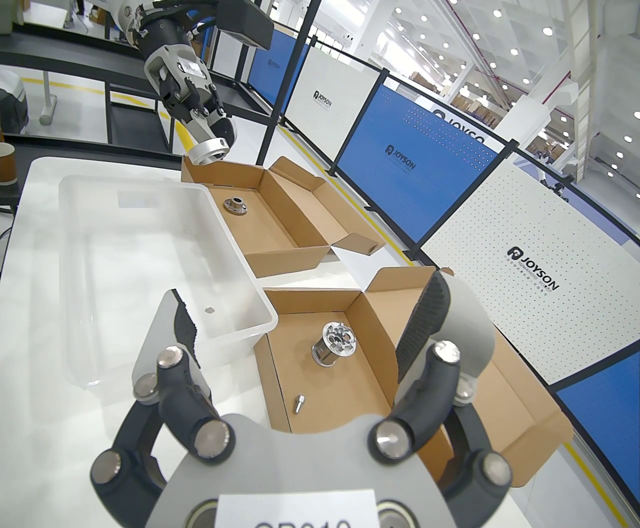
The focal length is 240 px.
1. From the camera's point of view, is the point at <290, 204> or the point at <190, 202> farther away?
The point at <290, 204>.
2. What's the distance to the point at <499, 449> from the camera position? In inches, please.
Approximately 11.8 inches.
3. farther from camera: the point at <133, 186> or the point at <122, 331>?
The point at <133, 186>.
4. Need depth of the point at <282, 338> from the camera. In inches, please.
Approximately 14.6 inches.
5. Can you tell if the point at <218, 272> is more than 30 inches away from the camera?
No.
